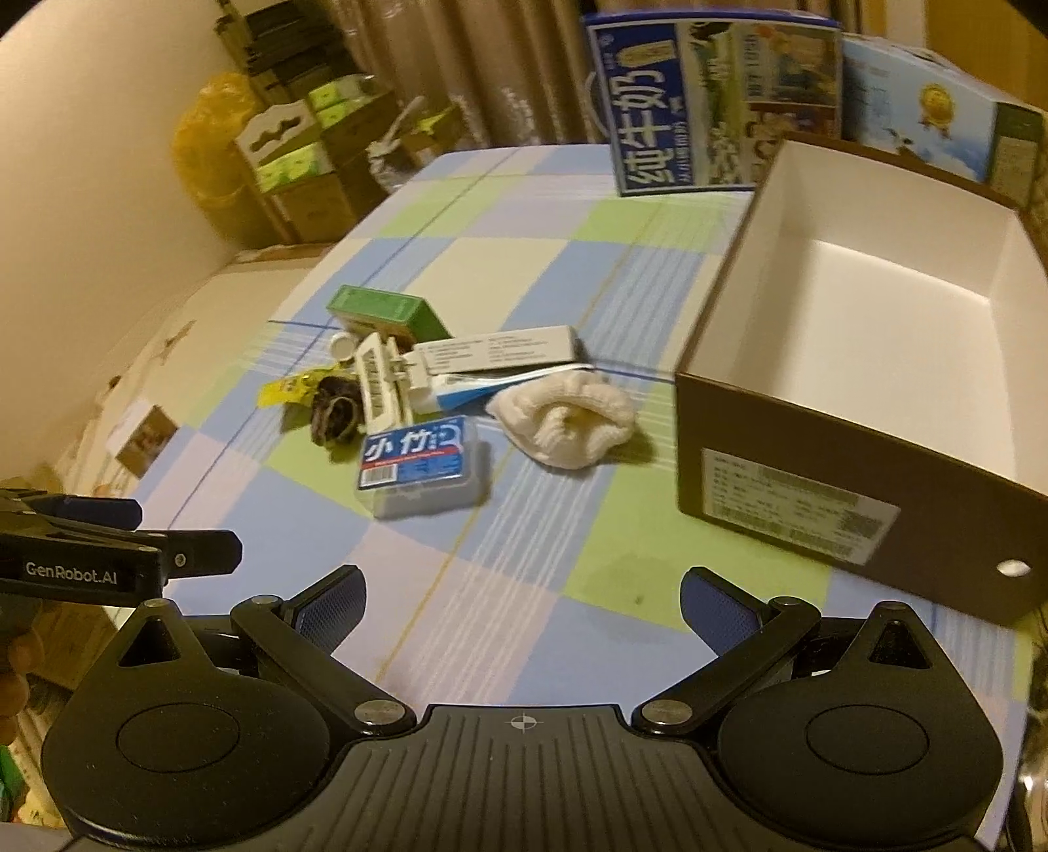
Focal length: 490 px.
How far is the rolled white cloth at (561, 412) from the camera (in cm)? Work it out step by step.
Physical size ≈ 6.4 cm
Endpoints: (550, 375), (578, 469)
Size in the image = √((578 - 550)² + (469 - 375)²) = 98 px
Depth = focal length · physical size / size in the image = 490 · 6.4 / 98 = 32.0 cm
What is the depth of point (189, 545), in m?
0.16
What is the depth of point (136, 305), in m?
1.31
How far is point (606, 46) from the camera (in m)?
0.36
